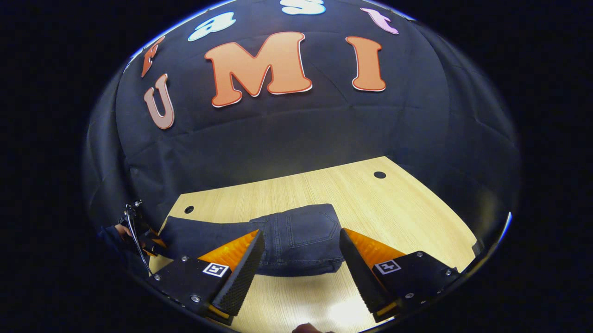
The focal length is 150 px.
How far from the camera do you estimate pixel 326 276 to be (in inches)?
9.75

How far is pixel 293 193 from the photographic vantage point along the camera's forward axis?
0.534 meters

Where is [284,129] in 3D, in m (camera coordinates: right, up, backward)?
(-0.047, 0.170, -0.526)

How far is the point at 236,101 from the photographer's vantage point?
437mm

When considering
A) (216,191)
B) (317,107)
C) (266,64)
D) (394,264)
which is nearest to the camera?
(394,264)

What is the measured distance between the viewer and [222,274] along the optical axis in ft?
0.196

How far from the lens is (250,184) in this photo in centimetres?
62.4

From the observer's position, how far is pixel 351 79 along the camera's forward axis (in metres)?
0.421

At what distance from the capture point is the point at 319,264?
0.253m

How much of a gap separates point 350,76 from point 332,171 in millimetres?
445

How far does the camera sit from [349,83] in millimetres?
433

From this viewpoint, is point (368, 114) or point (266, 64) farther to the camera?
point (368, 114)

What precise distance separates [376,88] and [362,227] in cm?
56.5

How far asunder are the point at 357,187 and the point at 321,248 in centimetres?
31.2

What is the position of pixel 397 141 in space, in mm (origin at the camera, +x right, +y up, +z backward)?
(490, 161, -601)

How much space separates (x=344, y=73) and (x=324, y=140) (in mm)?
310

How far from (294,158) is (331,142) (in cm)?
16.7

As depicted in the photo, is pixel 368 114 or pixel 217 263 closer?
pixel 217 263

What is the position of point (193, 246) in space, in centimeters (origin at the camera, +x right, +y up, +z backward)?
(-32.5, -26.9, -32.2)

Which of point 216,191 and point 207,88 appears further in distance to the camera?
point 216,191

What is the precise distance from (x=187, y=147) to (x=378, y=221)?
78.6 cm

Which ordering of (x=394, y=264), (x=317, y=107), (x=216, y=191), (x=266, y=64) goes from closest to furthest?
(x=394, y=264) → (x=266, y=64) → (x=317, y=107) → (x=216, y=191)

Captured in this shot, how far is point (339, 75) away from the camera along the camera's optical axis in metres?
0.410
